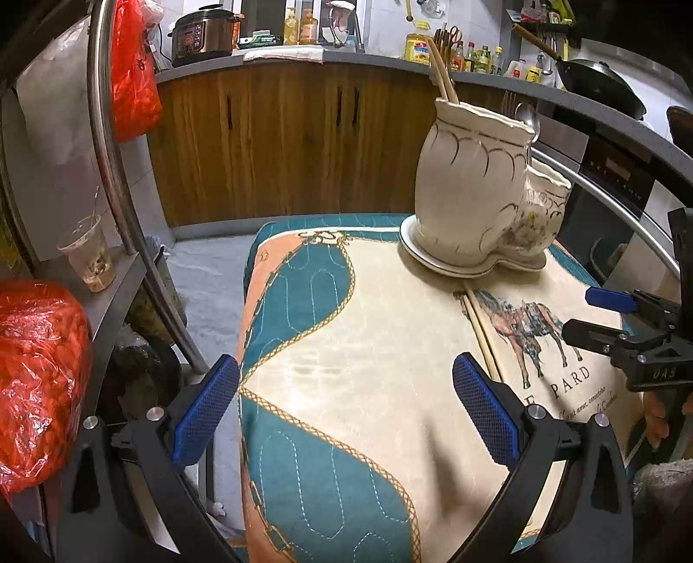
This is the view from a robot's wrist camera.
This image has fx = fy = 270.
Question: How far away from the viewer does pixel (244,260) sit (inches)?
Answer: 40.8 in.

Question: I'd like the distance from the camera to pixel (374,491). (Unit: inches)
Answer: 4.3 in.

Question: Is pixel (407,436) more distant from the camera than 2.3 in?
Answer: Yes.

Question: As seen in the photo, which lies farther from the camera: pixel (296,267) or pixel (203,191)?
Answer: Pixel (203,191).

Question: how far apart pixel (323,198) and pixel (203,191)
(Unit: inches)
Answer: 20.4 in.

